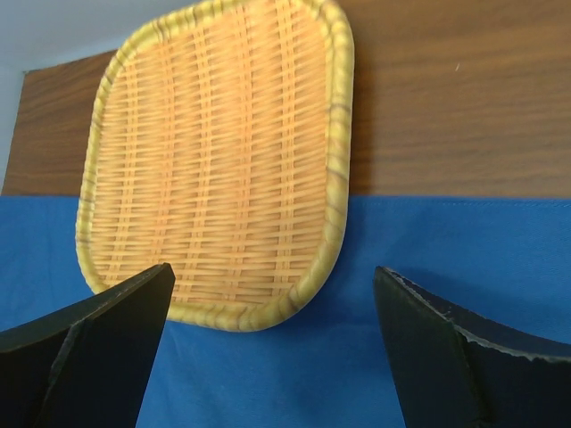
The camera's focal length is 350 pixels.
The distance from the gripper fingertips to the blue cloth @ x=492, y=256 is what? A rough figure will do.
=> 0.10 m
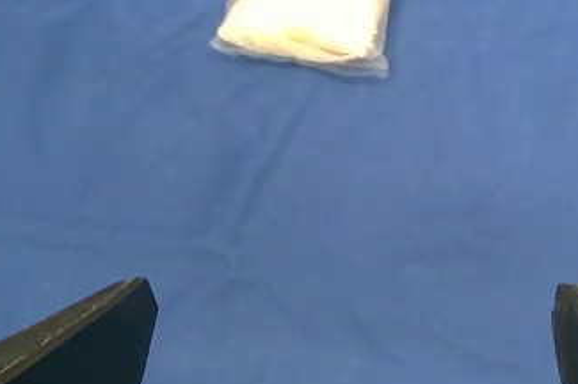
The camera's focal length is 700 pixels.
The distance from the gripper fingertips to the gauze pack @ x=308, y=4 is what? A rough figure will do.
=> 0.24 m
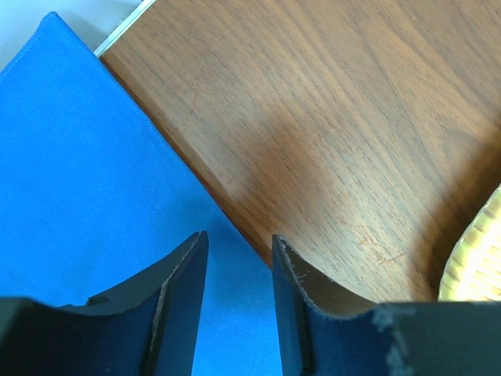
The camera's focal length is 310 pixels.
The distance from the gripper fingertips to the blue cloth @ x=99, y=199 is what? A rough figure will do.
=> 0.08 m
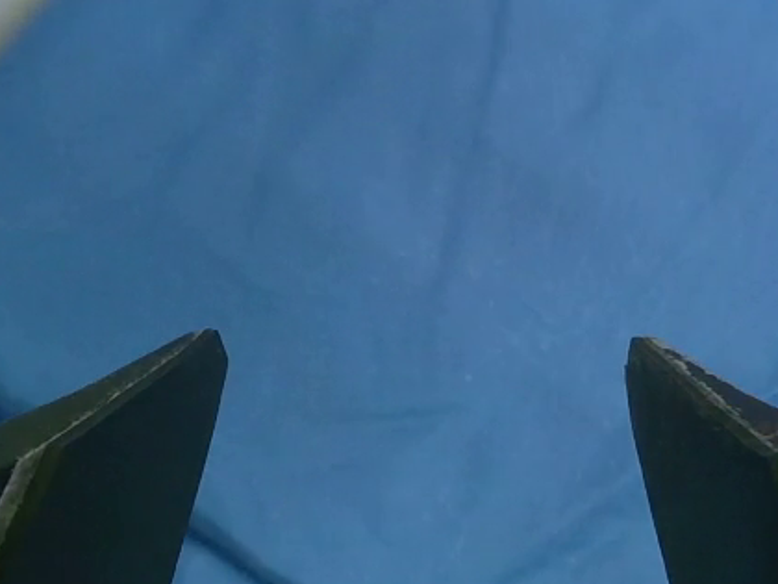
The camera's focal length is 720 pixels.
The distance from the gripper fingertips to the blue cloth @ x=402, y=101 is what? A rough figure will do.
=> 0.19 m
